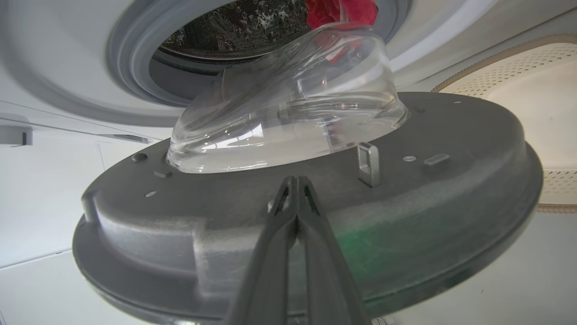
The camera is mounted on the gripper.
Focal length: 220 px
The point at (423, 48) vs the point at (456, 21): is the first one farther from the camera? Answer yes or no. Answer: Yes.
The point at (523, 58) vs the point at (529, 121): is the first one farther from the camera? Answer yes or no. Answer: No.
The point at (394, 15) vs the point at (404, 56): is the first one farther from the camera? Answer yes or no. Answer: No.
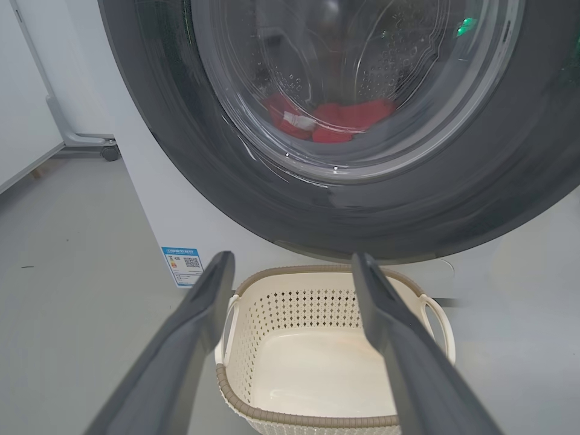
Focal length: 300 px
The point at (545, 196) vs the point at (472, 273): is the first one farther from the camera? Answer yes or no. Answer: No.
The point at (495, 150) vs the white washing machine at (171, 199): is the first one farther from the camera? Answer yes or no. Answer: No.
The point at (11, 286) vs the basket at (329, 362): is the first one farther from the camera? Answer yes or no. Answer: Yes.
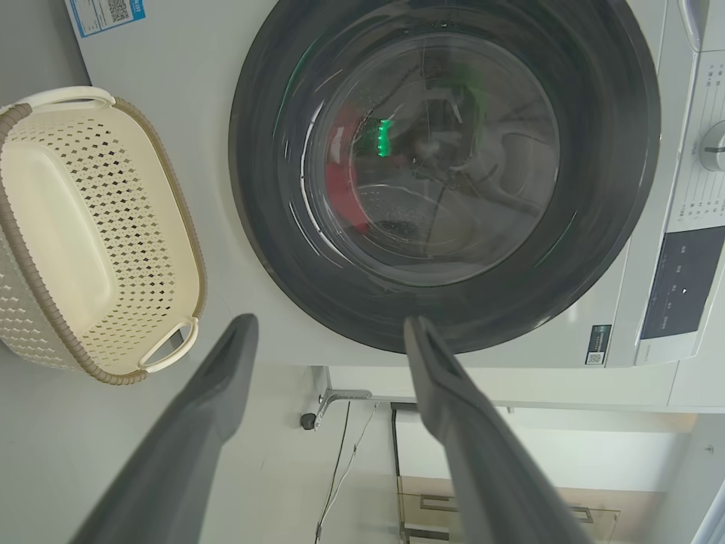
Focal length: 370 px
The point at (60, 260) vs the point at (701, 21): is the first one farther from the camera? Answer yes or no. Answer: Yes.
